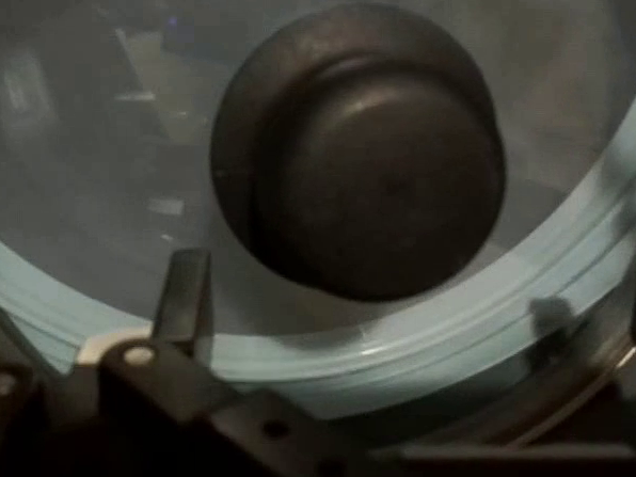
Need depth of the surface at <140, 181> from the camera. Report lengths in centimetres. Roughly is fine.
17 cm

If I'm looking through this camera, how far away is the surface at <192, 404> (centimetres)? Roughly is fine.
10 cm

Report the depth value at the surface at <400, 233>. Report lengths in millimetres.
141 mm

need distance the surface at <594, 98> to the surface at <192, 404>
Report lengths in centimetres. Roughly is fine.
13 cm

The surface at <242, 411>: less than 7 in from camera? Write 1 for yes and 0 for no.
1

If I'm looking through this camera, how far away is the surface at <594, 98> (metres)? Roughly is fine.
0.19 m

